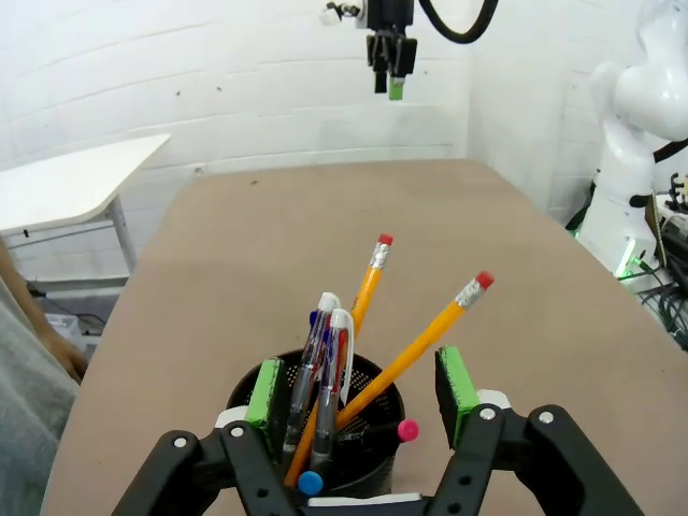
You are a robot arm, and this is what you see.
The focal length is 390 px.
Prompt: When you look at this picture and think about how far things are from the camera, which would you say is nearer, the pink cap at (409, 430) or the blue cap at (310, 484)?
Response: the blue cap

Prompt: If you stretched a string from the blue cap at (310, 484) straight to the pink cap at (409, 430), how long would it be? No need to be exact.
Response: approximately 5 centimetres

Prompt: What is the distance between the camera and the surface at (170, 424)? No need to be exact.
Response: approximately 26 centimetres

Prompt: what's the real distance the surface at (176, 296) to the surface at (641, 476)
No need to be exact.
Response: approximately 47 centimetres

